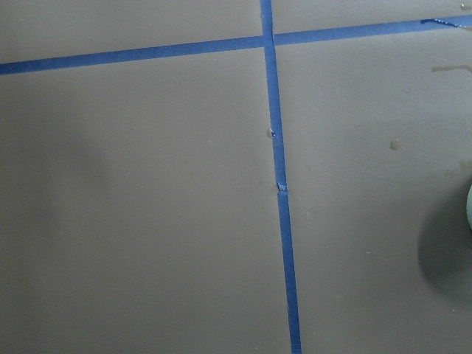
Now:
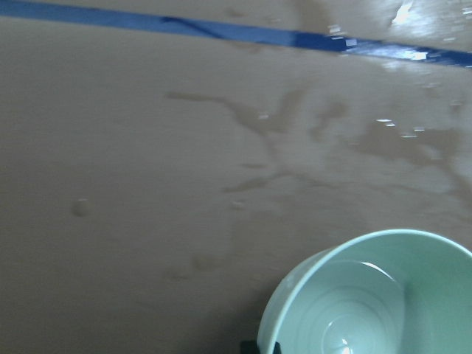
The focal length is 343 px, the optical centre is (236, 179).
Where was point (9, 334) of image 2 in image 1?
[368, 218]
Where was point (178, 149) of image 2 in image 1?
[442, 101]
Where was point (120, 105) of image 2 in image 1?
[406, 81]
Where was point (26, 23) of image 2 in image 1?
[343, 43]
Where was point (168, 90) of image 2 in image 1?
[432, 66]
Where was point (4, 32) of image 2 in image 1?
[332, 51]
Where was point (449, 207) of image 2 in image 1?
out of view
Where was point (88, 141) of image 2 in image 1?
[392, 106]
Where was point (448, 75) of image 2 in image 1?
out of view
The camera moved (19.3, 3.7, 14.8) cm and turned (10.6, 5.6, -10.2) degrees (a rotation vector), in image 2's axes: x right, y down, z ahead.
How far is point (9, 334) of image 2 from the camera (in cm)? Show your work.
Same point in image 1: (368, 218)
Lens distortion: small
Without the rotation = (368, 218) rotated by (-10.6, -5.6, 10.2) degrees = (321, 302)
Shift in x = 321 - 9 = 312 px
Pixels from centre = 321 - 236 = 85 px
Depth = (focal length · move right - pixels from centre · move ahead) / shift = (343 · 19.3 - 85 · 14.8) / 312 = (6619.9 - 1258) / 312 = 5361.9 / 312 = 17.2 cm
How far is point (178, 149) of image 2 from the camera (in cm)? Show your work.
Same point in image 1: (442, 101)
Lens distortion: small
Without the rotation = (442, 101) rotated by (-10.6, -5.6, 10.2) degrees = (401, 200)
Shift in x = 401 - 178 = 223 px
Pixels from centre = 401 - 236 = 165 px
Depth = (focal length · move right - pixels from centre · move ahead) / shift = (343 · 19.3 - 165 · 14.8) / 223 = (6619.9 - 2442) / 223 = 4177.9 / 223 = 18.7 cm
